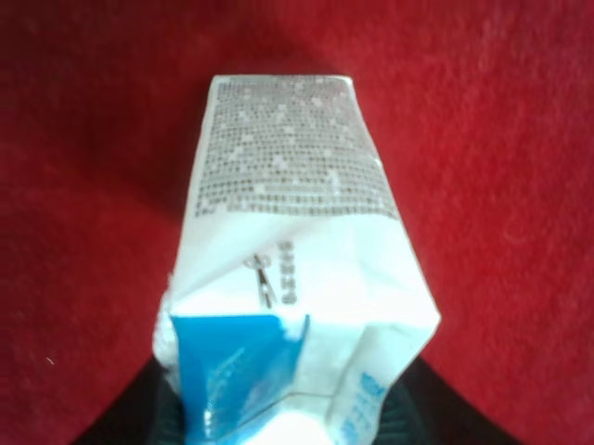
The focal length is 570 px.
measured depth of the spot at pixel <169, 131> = 18 cm
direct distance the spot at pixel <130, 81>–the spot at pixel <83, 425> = 15 cm
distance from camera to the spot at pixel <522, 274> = 22 cm
